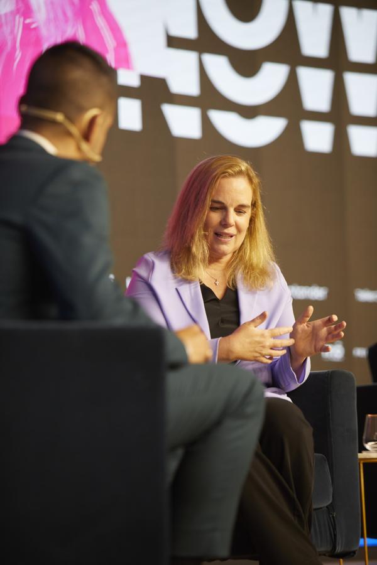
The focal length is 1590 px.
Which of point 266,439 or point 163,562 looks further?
point 266,439

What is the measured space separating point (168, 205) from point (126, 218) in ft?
0.96

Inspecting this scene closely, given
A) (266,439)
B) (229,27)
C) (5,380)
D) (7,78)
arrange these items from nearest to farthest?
(5,380) → (266,439) → (7,78) → (229,27)

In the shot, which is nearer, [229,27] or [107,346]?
[107,346]

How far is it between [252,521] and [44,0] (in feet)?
15.8

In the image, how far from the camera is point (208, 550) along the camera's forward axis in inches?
111

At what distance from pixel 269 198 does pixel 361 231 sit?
851 mm

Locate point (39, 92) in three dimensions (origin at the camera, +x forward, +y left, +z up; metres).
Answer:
(3.04, 0.28, 0.36)

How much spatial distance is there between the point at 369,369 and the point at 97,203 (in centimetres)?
754

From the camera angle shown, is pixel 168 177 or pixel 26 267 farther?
pixel 168 177

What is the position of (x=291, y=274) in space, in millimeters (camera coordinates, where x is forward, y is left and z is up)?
(9930, -640, 49)

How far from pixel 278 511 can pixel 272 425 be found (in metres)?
0.41

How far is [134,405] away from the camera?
2.65 metres

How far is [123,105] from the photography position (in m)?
8.98

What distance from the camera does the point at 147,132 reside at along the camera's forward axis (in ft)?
30.1

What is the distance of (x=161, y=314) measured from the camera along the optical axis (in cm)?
525

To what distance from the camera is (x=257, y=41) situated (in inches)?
393

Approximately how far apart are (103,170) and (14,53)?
960mm

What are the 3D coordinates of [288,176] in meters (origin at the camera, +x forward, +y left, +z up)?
(10.07, -0.63, 0.67)

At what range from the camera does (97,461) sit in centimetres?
263

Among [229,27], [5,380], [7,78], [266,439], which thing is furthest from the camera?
[229,27]

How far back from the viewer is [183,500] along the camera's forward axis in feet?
9.43

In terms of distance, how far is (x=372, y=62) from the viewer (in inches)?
419
